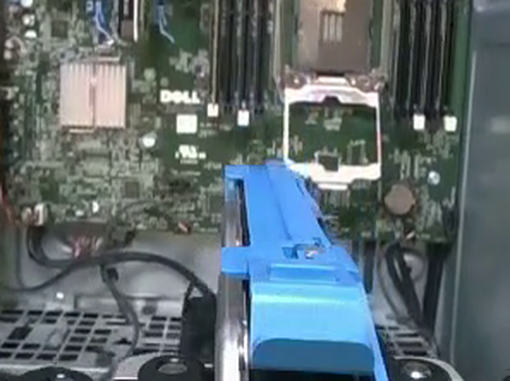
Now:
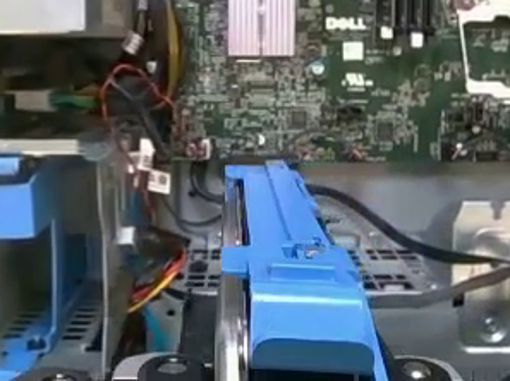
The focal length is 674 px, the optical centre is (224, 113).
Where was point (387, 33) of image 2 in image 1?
[212, 111]
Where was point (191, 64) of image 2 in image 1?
[28, 130]
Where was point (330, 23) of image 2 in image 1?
[164, 95]
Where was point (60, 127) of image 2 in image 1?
out of view
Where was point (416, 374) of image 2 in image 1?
on the gripper
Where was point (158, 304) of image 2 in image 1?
out of view
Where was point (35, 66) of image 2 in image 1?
out of view
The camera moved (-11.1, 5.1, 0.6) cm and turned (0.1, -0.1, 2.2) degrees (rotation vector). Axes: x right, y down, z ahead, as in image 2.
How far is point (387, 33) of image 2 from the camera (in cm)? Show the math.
Same point in image 1: (212, 111)
Lens distortion: small
Corrected for the turn = (212, 111) rotated by (-0.1, 0.1, -2.2) degrees = (213, 113)
Disparity in x = 213 - 387 = -174 px
Pixels from centre = 213 - 224 = -11 px
Depth = (focal length * move right - pixels from centre * move ahead) / disparity = (674 * (-11.1) - (-11) * 0.6) / (-174) = (-7481.4 - (-6.6)) / (-174) = -7474.8 / (-174) = 43.0 cm
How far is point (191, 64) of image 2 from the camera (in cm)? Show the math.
Same point in image 1: (28, 130)
Lens distortion: small
Corrected for the turn = (28, 130) rotated by (-0.1, 0.1, -2.2) degrees = (30, 139)
Disparity in x = 30 - 191 = -161 px
Pixels from centre = 30 - 224 = -194 px
Depth = (focal length * move right - pixels from centre * move ahead) / disparity = (674 * (-11.1) - (-194) * 0.6) / (-161) = (-7481.4 - (-116.4)) / (-161) = -7365 / (-161) = 45.7 cm
